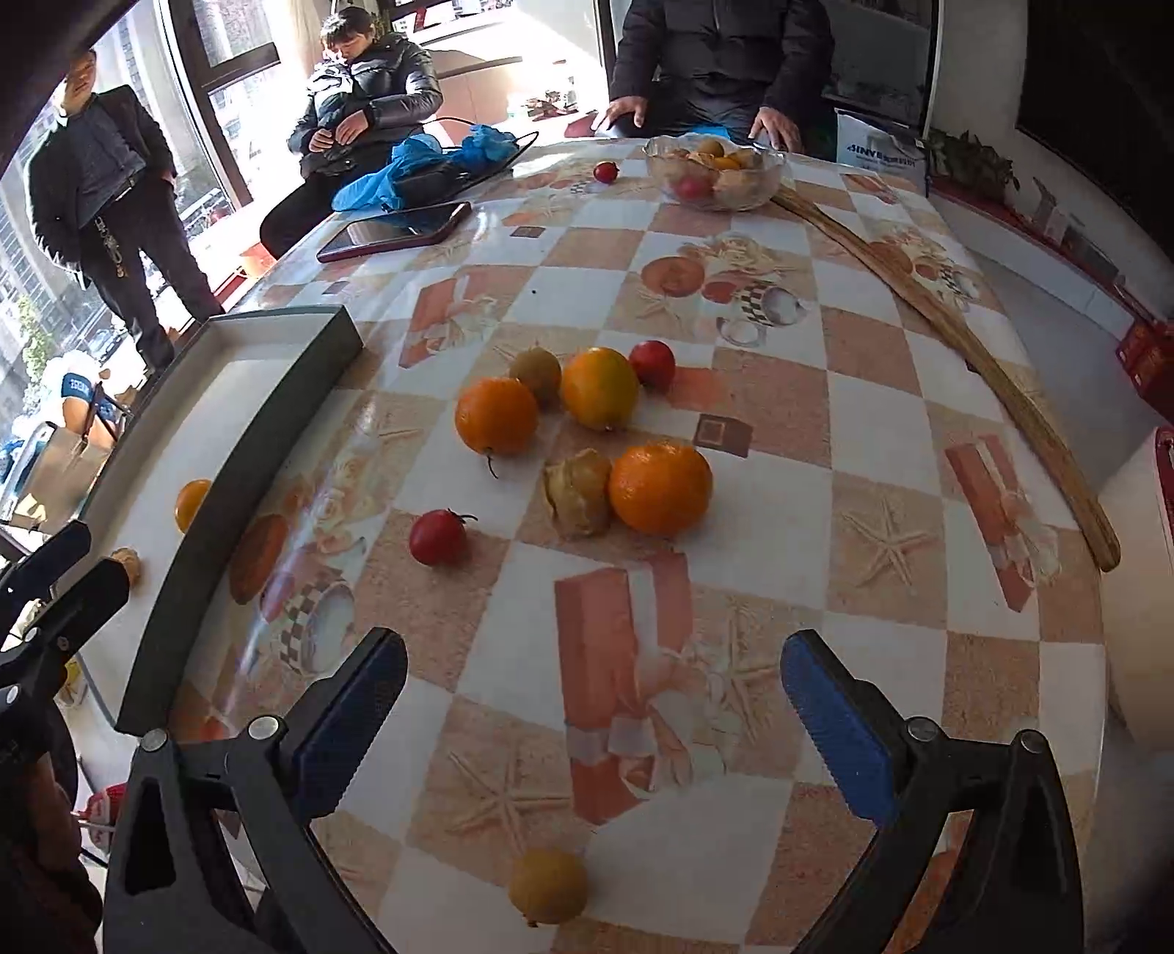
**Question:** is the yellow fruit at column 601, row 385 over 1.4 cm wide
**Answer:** yes

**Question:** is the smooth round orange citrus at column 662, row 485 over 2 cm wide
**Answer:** yes

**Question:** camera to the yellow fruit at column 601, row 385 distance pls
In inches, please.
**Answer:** 7.2 in

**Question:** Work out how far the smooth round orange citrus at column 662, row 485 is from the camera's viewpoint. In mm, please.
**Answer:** 155 mm

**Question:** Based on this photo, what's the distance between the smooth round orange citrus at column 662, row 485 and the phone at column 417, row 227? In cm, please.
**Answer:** 36.3 cm

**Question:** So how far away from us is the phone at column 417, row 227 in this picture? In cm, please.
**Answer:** 34.2 cm

